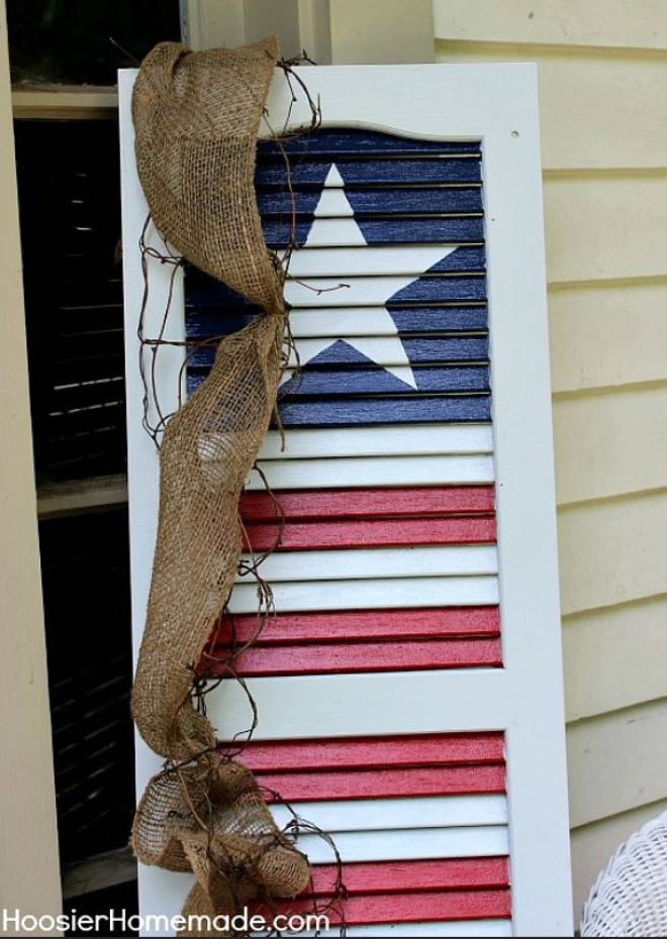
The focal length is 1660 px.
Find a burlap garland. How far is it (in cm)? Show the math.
Position in the image: (205, 468)
Edge pixels: (205, 911), (211, 50)
Span in pixels = √((211 - 205)² + (911 - 50)²) = 861 px
Real span ≈ 78.9 cm
Depth = focal length · real span / span in pixels = 1660 · 78.9 / 861 = 152.1 cm
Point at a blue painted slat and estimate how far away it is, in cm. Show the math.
Position in the image: (401, 318)
Edge pixels: (185, 322), (486, 318)
Span in pixels = √((486 - 185)² + (322 - 318)²) = 301 px
Real span ≈ 29.7 cm
Depth = focal length · real span / span in pixels = 1660 · 29.7 / 301 = 163.8 cm
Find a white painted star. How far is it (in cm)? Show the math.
Position in the image: (358, 282)
Edge pixels: (327, 175), (412, 387)
Span in pixels = √((412 - 327)² + (387 - 175)²) = 228 px
Real span ≈ 22.4 cm
Depth = focal length · real span / span in pixels = 1660 · 22.4 / 228 = 163.1 cm
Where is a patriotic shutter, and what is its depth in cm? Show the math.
Position in the image: (400, 502)
Edge pixels: (376, 72), (418, 932)
Span in pixels = √((418 - 376)² + (932 - 72)²) = 861 px
Real span ≈ 84.7 cm
Depth = focal length · real span / span in pixels = 1660 · 84.7 / 861 = 163.3 cm
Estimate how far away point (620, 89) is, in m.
1.848
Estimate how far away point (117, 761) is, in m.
1.817
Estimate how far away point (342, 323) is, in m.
1.618
